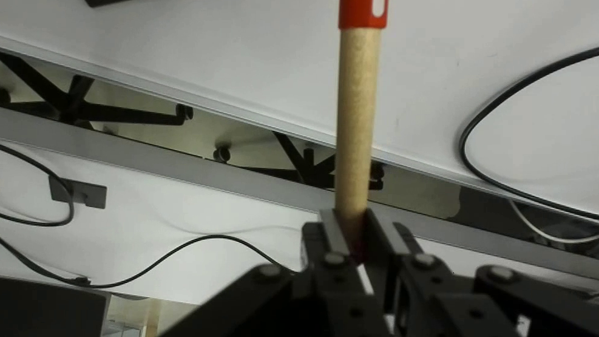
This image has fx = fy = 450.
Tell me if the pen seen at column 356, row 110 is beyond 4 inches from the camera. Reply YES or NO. YES
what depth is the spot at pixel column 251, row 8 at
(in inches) 13.5 inches or so.
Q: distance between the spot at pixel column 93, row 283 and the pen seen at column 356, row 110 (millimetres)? I get 1018 millimetres.
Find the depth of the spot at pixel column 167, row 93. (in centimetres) Estimated at 42.3 centimetres.
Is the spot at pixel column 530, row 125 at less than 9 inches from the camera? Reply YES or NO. NO
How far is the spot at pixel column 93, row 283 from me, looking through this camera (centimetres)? The spot at pixel column 93, row 283 sits about 99.1 centimetres away.
